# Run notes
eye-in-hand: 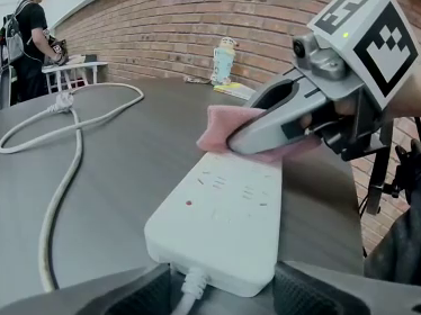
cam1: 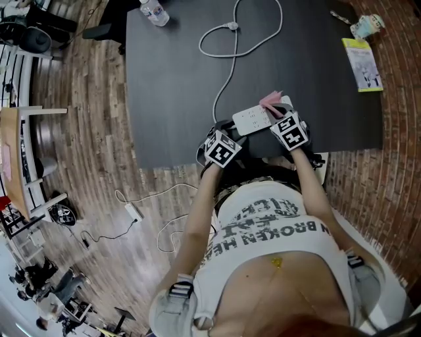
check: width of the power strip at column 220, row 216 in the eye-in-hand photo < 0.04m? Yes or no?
No.
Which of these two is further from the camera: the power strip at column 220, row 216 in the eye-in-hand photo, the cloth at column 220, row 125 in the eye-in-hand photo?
The cloth.
